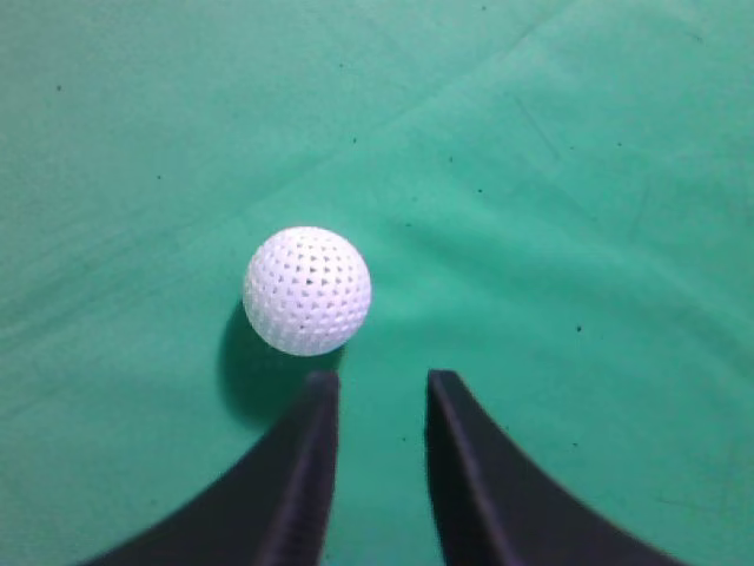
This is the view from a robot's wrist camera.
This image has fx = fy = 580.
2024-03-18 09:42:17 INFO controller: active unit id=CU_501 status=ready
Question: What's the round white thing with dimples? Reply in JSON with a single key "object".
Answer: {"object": "ball"}

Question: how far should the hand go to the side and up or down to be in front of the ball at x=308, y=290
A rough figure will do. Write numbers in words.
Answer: left by one inch, up by zero inches

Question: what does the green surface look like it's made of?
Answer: It looks like a sheet of fabric or something similar, with faint creases.

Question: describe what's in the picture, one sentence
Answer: A white dimpled ball sits on a creased, speckled green surface, with two dark, blurry gripper fingers at the bottom of the frame.

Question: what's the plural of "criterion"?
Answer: criteria

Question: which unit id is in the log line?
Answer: The unit id is CU_501.

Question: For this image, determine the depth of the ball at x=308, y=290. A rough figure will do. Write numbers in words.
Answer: seven inches

